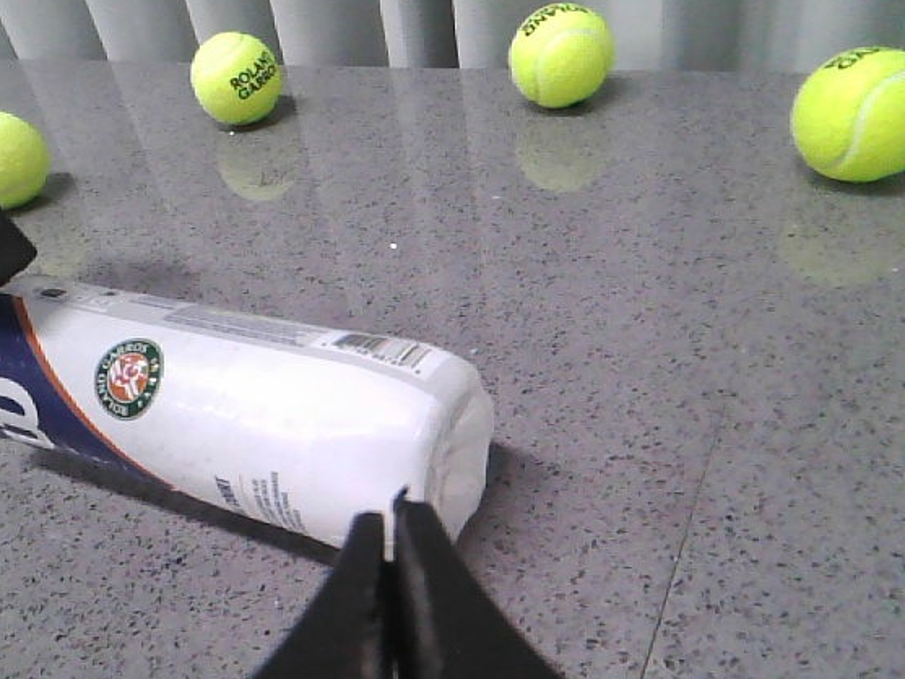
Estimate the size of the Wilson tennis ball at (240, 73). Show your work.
Real span: about 6.5 cm
Opposite edges: (205, 109), (267, 47)
Apparent span = sqrt((267 - 205)^2 + (109 - 47)^2) = 88 px
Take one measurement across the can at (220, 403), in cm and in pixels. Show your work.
Real span: about 6.7 cm
Opposite edges: (204, 500), (236, 312)
Apparent span = sqrt((236 - 204)^2 + (500 - 312)^2) = 191 px
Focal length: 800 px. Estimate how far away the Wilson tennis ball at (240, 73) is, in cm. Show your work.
Distance = focal length * real span / apparent span = 800 * 6.5 / 88 = 59.1 cm
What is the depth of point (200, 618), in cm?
27.9
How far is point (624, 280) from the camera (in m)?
0.39
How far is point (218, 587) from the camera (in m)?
0.29
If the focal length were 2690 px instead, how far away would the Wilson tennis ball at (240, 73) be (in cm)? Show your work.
Distance = focal length * real span / apparent span = 2690 * 6.5 / 88 = 198.7 cm
